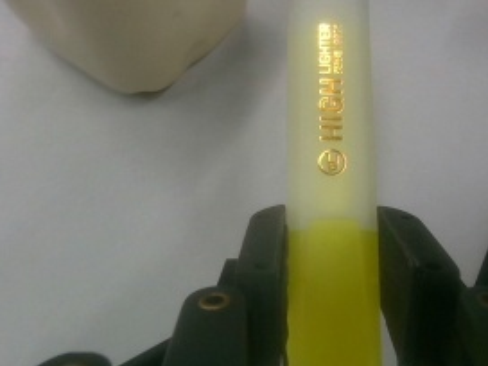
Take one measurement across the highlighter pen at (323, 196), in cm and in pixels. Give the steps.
Real size ≈ 1.9 cm
Edges: (289, 196), (374, 196)
Size in pixels = 374 - 289 = 85 px
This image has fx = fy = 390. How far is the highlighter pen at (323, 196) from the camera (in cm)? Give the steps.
Distance = focal length · real size / size in pixels = 390 · 1.9 / 85 = 8.7 cm
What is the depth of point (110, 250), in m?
0.14
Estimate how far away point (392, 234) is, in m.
0.09
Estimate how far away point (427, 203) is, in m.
0.17
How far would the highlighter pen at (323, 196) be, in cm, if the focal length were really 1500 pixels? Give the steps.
Distance = focal length · real size / size in pixels = 1500 · 1.9 / 85 = 33.5 cm
